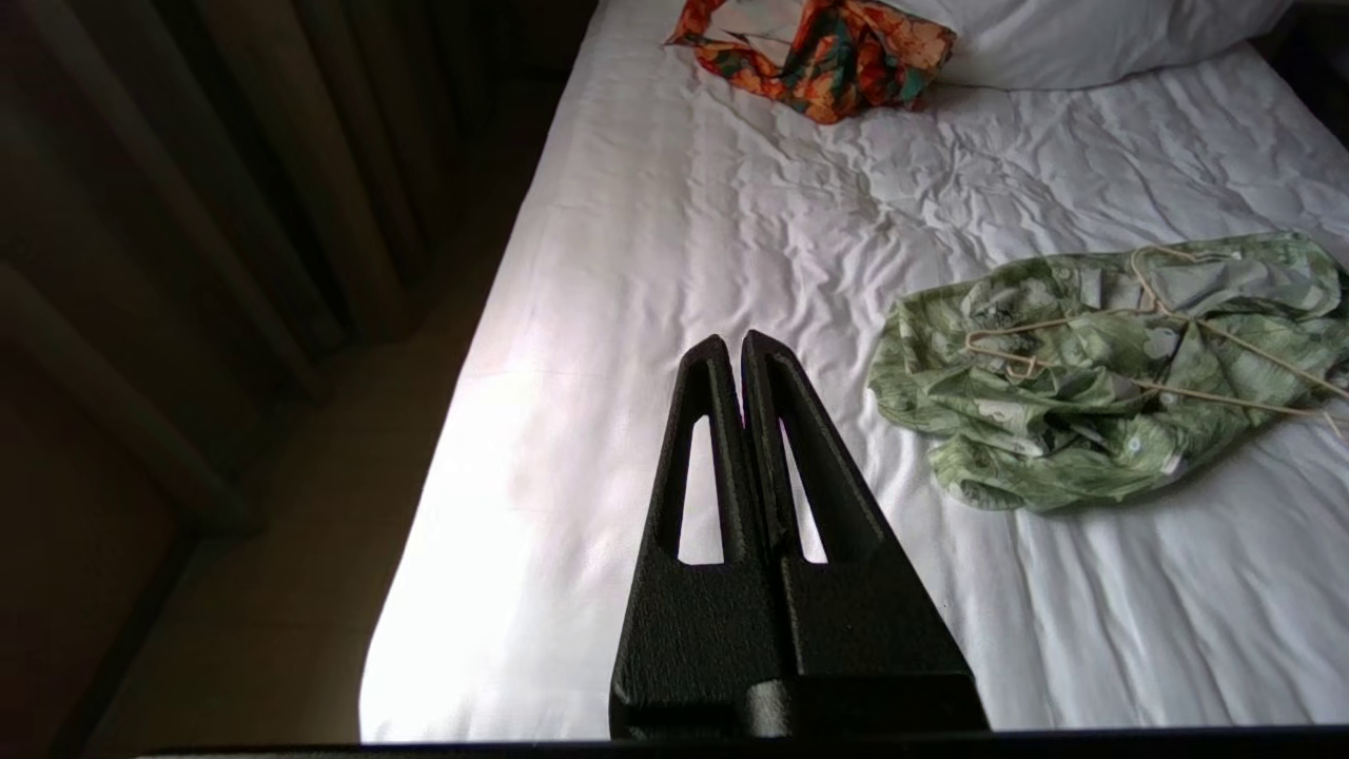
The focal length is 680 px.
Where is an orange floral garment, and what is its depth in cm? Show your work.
Location: (868, 54)
Opposite edges: (699, 62), (944, 62)
Apparent size = 944 - 699 = 245 px
Physical size ~ 37.4 cm
Depth = focal length * physical size / apparent size = 680 * 37.4 / 245 = 103.8 cm
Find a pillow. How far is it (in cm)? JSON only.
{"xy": [1033, 43], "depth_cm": 102.3}
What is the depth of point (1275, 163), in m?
0.928
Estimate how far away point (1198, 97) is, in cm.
104.1
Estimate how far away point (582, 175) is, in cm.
93.1
